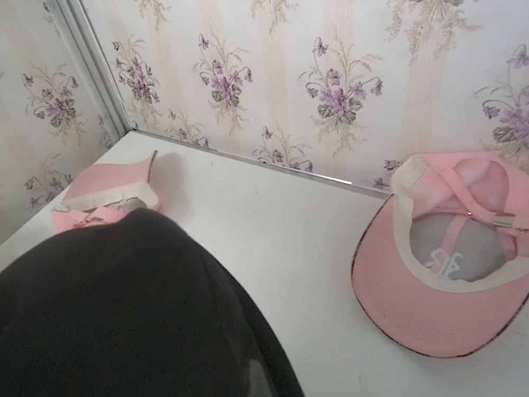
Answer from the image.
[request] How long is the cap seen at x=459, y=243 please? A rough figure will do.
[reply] The longest side of the cap seen at x=459, y=243 is approximately 264 millimeters.
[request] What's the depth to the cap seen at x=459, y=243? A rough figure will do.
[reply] The z-distance from the camera to the cap seen at x=459, y=243 is 448 millimeters.
